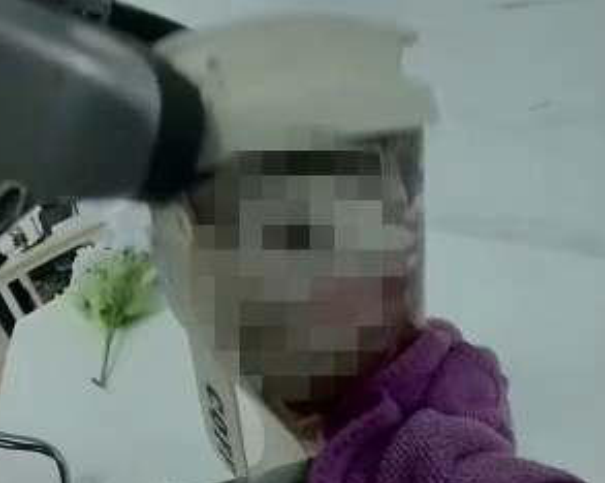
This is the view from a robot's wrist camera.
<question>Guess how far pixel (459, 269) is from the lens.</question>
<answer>34.8 cm</answer>
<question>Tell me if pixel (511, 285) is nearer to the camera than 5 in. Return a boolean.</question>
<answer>false</answer>
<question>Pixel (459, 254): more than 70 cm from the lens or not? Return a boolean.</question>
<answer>false</answer>
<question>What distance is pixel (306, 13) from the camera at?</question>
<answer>54.6 cm</answer>
